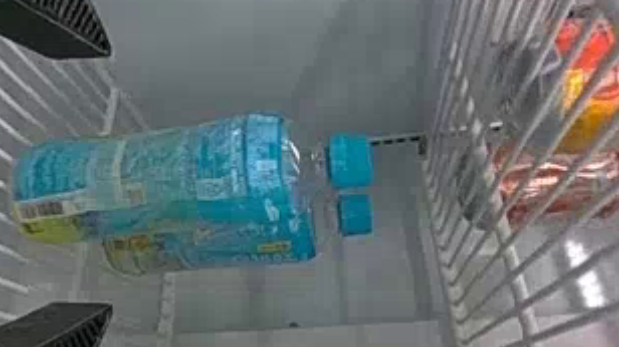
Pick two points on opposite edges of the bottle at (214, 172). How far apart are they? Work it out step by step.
Physical size: about 19.9 cm
Opposite edges: (12, 193), (368, 157)
Size in the image = sqrt((368 - 12)^2 + (193 - 157)^2) = 358 px
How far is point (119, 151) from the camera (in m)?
0.240
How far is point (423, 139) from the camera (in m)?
0.457
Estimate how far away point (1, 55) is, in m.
0.270
